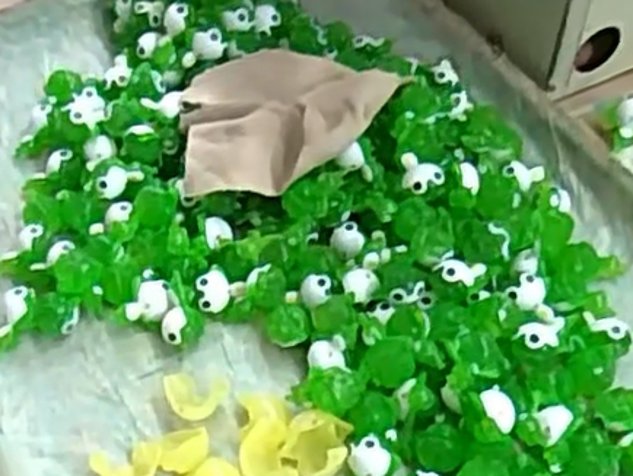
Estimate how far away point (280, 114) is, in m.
0.357
